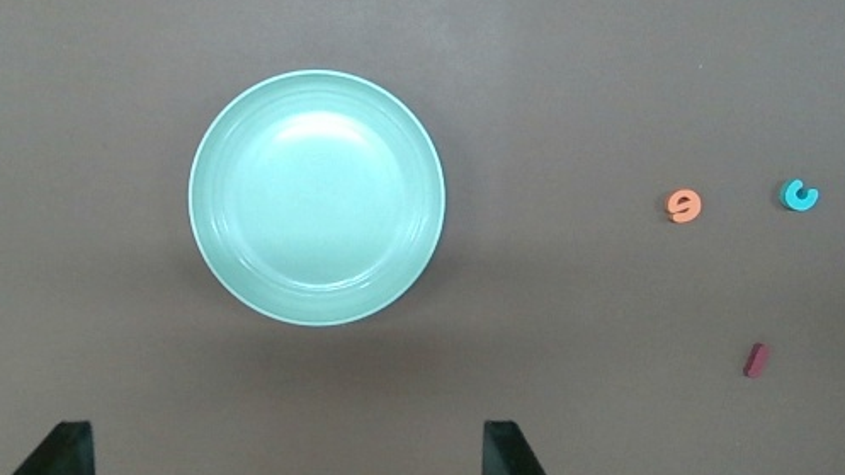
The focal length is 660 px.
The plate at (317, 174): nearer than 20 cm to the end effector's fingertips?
No
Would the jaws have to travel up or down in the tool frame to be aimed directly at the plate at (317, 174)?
Up
